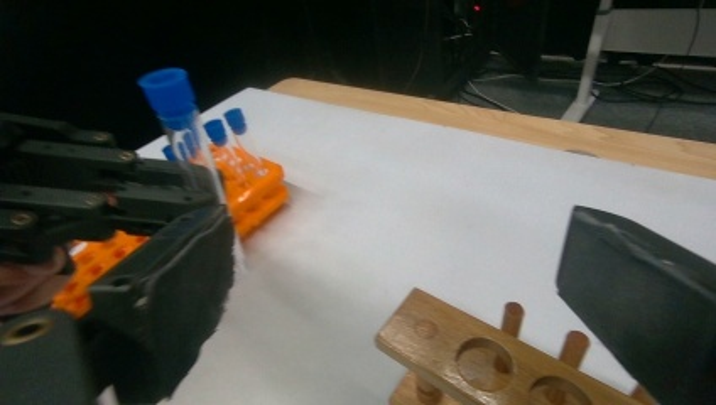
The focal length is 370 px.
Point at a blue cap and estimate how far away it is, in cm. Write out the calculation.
Location: (164, 85)
Edge pixels: (149, 100), (189, 85)
Apparent size = √((189 - 149)² + (100 - 85)²) = 43 px
Real size ≈ 1.4 cm
Distance = focal length × real size / apparent size = 370 × 1.4 / 43 = 12.0 cm
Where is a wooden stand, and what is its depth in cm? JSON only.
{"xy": [473, 367], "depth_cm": 15.5}
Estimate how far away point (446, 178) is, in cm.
38.4
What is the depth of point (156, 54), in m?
1.15
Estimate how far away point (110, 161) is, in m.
0.17
